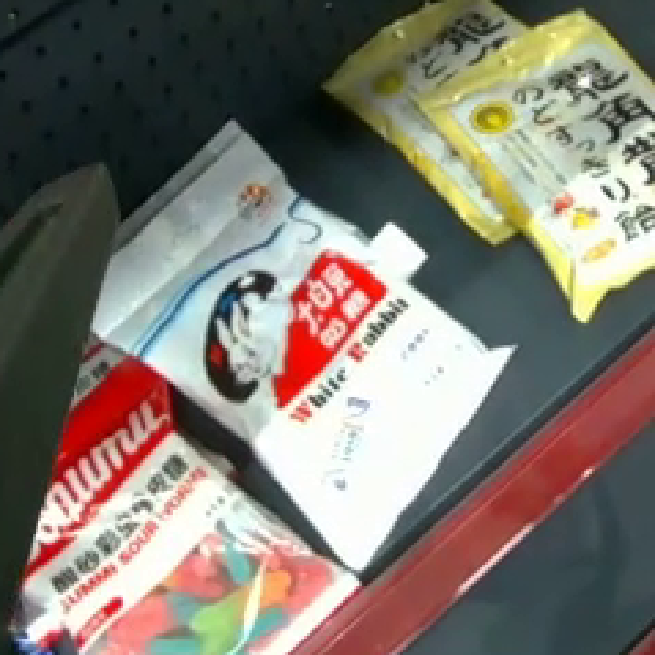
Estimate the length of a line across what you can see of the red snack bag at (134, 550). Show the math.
Physical size ≈ 12.8 cm
Endpoints: (39, 640), (218, 471)
Size in pixels = √((218 - 39)² + (640 - 471)²) = 246 px
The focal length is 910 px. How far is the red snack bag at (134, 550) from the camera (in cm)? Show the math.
Distance from the camera = focal length · physical size / size in pixels = 910 · 12.8 / 246 = 47.3 cm
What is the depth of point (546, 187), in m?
0.527
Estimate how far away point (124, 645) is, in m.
0.438
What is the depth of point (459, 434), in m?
0.478
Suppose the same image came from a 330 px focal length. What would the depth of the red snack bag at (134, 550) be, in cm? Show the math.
Distance from the camera = focal length · physical size / size in pixels = 330 · 12.8 / 246 = 17.2 cm
